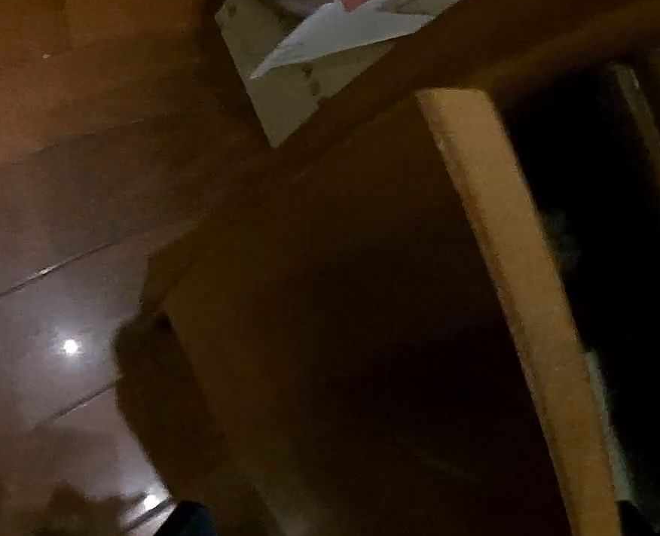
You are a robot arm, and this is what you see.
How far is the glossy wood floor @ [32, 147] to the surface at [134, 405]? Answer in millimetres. about 281 millimetres
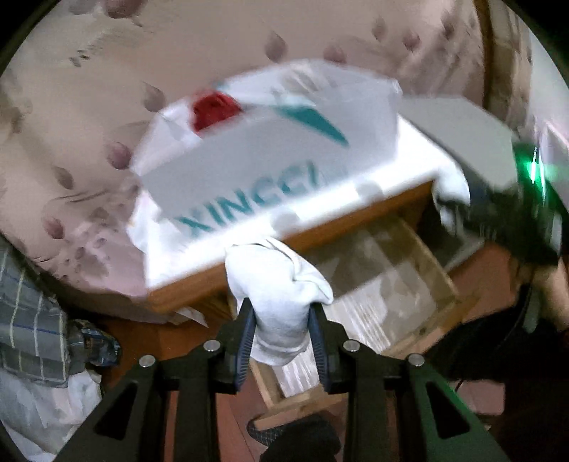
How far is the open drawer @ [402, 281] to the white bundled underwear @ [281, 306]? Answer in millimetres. about 368 millimetres
